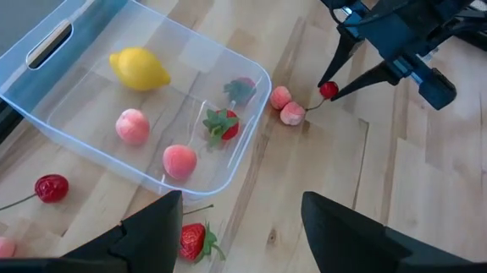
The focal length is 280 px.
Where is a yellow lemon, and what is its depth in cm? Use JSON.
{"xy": [141, 68], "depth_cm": 27.5}
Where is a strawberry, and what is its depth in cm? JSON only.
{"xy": [192, 241], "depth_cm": 23.1}
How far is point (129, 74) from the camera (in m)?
0.273
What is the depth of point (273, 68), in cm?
36.9
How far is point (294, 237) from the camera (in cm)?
28.3
